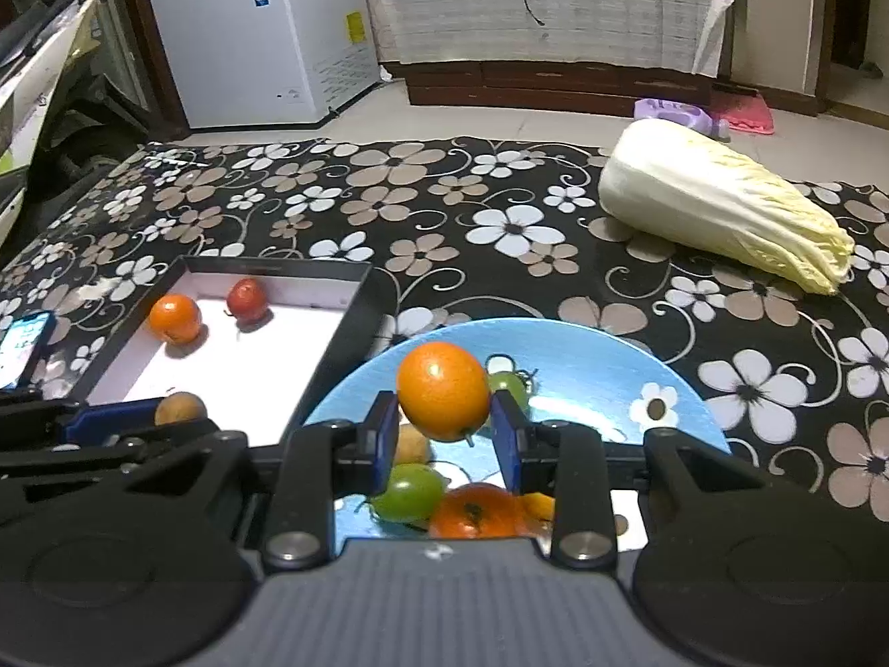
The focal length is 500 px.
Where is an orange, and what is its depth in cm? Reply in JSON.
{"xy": [444, 390], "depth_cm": 13.8}
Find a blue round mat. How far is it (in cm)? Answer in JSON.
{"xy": [601, 357], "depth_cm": 24.9}
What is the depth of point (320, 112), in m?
1.879
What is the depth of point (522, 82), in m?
1.683
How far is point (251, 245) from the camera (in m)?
0.438
